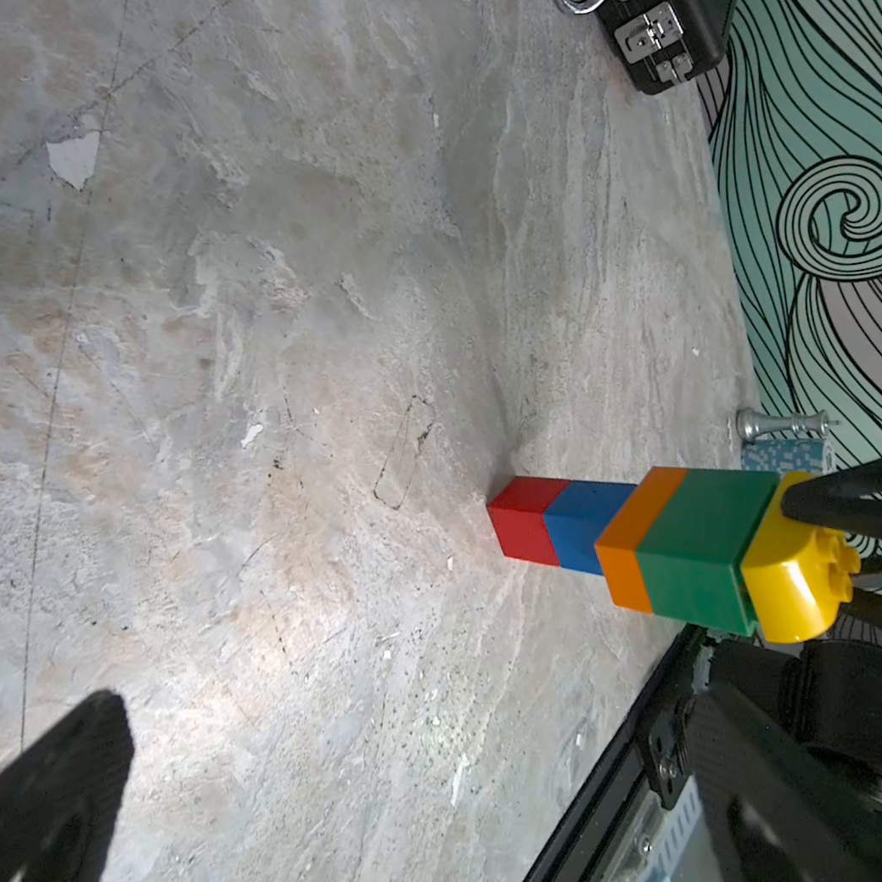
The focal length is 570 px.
In this wrist-cam shot, is the green brick on the left or the right side of the fingers? Return JSON.
Answer:
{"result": "right"}
Determine the axial distance between the fingertips and the green brick. Answer in m. Return JSON.
Answer:
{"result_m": 0.116}
